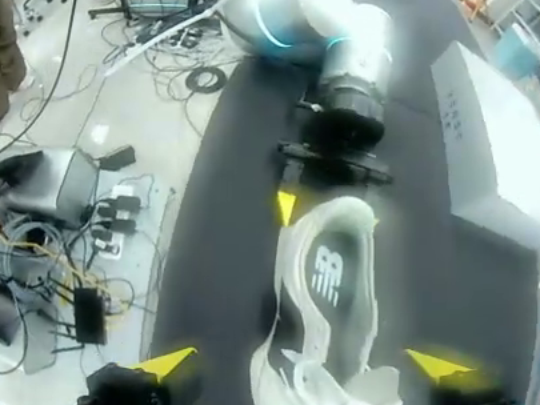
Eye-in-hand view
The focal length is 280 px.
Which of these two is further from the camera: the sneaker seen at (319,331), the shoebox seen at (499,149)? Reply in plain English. Probably the shoebox.
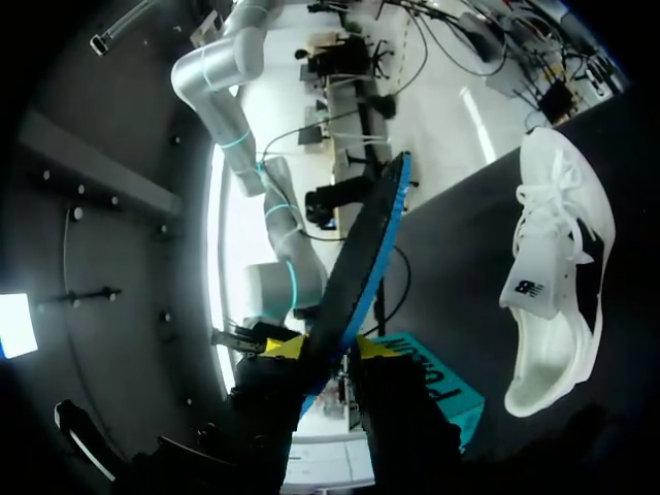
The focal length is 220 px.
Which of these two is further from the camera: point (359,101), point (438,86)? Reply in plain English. Probably point (359,101).
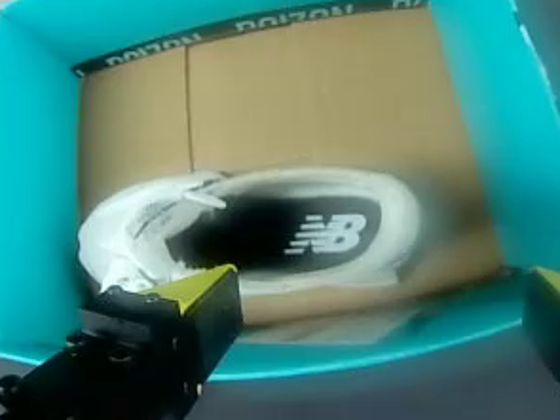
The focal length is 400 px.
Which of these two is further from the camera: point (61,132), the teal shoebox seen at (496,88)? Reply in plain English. Probably point (61,132).
